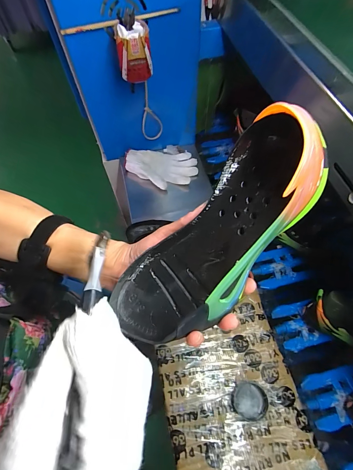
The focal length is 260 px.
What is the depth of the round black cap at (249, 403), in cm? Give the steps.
Edges: (248, 381), (248, 421)
Real size ≈ 7.2 cm
Apparent size = 421 - 381 = 40 px
Distance from the camera = focal length · real size / apparent size = 260 · 7.2 / 40 = 46.8 cm
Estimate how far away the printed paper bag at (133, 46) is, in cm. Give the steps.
Edges: (128, 8), (136, 83)
Real size ≈ 15.4 cm
Apparent size = √((136 - 128)² + (83 - 8)²) = 75 px
Distance from the camera = focal length · real size / apparent size = 260 · 15.4 / 75 = 53.4 cm
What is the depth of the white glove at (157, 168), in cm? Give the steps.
Edges: (126, 169), (197, 162)
Real size ≈ 20.2 cm
Apparent size = √((197 - 126)² + (169 - 162)²) = 71 px
Distance from the camera = focal length · real size / apparent size = 260 · 20.2 / 71 = 74.0 cm
